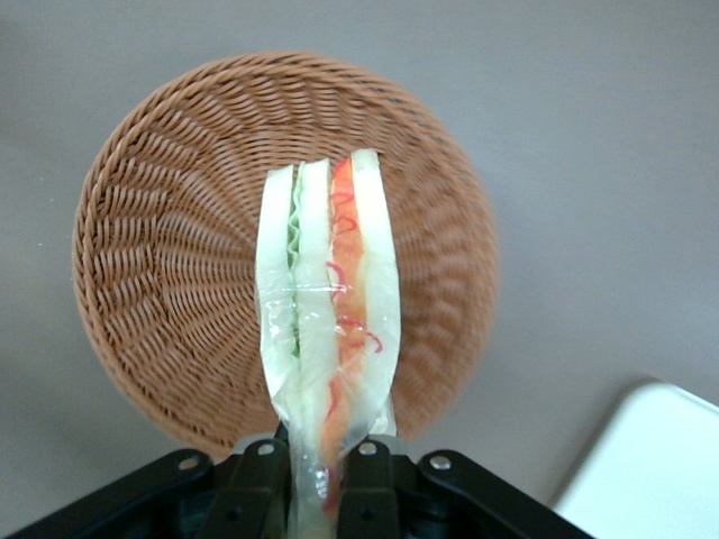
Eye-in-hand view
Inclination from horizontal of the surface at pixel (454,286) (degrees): 62 deg
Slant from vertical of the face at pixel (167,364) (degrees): 32 deg
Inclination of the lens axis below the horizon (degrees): 81 deg
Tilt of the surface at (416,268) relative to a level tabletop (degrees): 11 deg
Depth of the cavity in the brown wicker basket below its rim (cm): 4.6 cm
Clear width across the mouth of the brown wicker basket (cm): 26.8 cm
